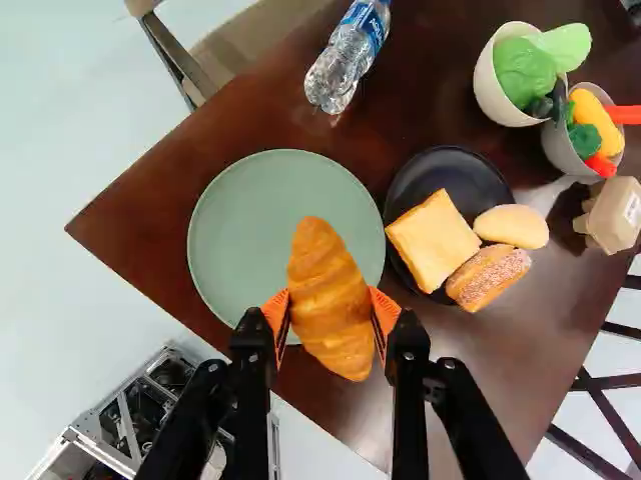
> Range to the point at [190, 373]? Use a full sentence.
The scene depth at the point at [190, 373] is 89.1 cm.
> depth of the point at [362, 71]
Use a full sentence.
From where the picture was taken, the point at [362, 71] is about 31.6 cm away.
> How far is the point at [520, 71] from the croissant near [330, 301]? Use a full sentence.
distance from the point at [520, 71] to the croissant near [330, 301] is roughly 43.3 cm
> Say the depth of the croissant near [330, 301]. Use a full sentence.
Looking through the camera, the croissant near [330, 301] is about 16.3 cm away.
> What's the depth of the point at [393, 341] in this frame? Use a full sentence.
The estimated depth of the point at [393, 341] from the camera is 13.1 cm.
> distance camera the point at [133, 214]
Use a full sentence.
The point at [133, 214] appears at a camera distance of 28.3 cm.
